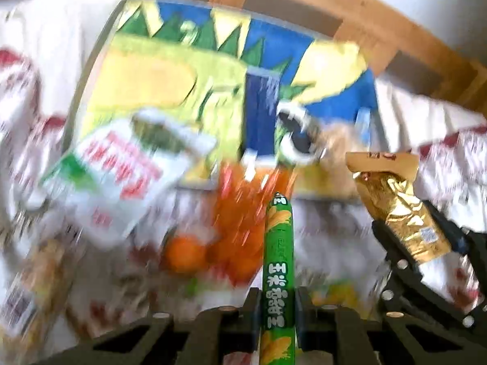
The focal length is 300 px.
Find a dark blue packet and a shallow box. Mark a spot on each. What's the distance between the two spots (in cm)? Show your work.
Dark blue packet: at (262, 102), depth ~ 32.7 cm
Shallow box: at (178, 78), depth ~ 30.1 cm
Difference in the image plane ~ 9.7 cm
Depth difference = 32.7 - 30.1 = 2.6 cm
Total distance = sqrt(difference in the image plane**2 + depth difference**2) = sqrt(9.7**2 + 2.6**2) = 10.0 cm
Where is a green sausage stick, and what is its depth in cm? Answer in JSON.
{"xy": [278, 265], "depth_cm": 15.6}
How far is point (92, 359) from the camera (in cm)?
6.1
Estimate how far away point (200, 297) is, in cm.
23.1
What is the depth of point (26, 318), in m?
0.139
